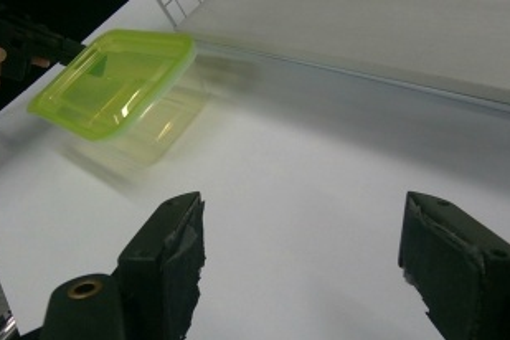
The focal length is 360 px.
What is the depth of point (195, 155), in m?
0.273
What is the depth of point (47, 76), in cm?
48.3
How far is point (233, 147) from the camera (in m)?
0.261
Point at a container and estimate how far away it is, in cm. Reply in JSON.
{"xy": [113, 80], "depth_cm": 30.0}
